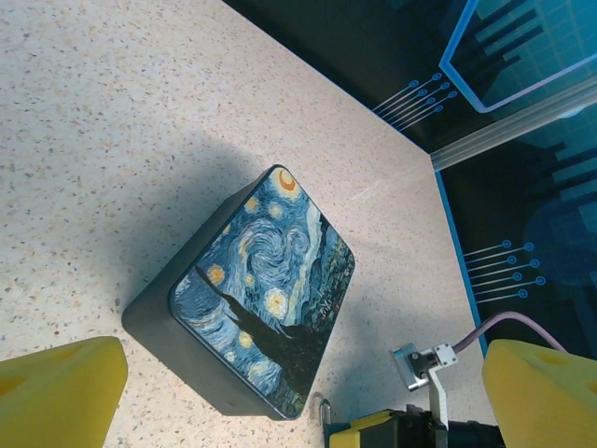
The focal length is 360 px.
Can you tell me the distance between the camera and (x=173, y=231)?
0.31 m

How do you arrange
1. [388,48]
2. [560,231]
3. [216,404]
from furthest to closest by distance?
[560,231] > [388,48] > [216,404]

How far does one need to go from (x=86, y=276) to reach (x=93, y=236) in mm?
30

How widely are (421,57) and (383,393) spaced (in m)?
0.55

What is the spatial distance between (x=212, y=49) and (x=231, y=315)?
1.100 ft

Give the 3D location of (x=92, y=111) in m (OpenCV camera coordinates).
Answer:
(-0.169, -0.092, 0.295)

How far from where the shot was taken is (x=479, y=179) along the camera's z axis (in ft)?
2.85

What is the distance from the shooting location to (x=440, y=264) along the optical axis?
716 mm

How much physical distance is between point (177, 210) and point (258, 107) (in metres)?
0.20

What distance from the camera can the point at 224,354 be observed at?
0.736ft

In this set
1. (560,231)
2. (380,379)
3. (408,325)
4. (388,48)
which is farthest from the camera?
(560,231)

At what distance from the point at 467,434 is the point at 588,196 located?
0.62 metres

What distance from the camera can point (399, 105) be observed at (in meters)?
0.75

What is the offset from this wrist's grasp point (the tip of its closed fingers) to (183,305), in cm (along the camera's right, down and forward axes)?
(-6.9, 1.4, 12.2)

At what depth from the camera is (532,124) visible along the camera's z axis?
0.79 m

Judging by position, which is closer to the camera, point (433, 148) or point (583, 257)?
point (583, 257)

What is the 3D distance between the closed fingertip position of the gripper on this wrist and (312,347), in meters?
0.20

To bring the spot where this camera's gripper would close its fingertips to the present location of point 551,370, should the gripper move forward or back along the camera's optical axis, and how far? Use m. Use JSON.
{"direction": "back", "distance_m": 0.021}

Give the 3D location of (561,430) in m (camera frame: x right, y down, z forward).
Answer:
(0.049, 0.038, 0.067)

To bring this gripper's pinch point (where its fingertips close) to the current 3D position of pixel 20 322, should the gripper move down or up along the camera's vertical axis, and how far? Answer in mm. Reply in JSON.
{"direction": "down", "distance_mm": 25}

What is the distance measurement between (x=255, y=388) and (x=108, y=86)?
0.28 metres

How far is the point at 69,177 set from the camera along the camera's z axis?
0.870ft

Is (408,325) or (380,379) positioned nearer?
(380,379)

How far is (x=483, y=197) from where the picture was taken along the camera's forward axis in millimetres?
853

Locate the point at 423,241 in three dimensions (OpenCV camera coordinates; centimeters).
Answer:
(24.0, 3.4, 69.4)

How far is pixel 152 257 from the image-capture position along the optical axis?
0.957 feet

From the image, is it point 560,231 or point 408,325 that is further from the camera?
point 560,231
